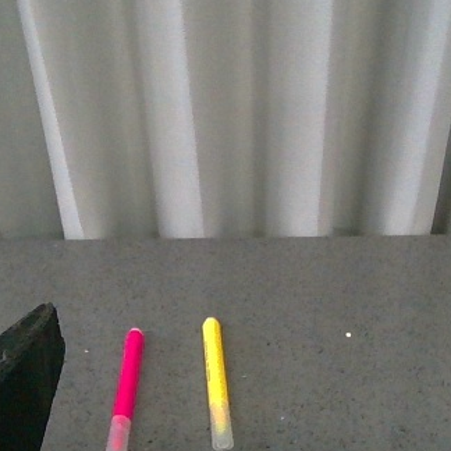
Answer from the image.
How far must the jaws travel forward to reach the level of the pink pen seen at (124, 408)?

The pink pen seen at (124, 408) is 22 cm ahead.

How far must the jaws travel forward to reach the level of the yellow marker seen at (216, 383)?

The yellow marker seen at (216, 383) is 24 cm ahead.

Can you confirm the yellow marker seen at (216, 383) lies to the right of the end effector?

no

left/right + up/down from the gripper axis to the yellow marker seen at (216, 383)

The sideways and vertical offset from the gripper's axis to the yellow marker seen at (216, 383) is 2 cm to the left and 29 cm down.

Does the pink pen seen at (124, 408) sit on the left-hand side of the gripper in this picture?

yes

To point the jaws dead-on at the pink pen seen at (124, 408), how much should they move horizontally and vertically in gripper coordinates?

The sideways and vertical offset from the gripper's axis to the pink pen seen at (124, 408) is 9 cm to the left and 29 cm down.

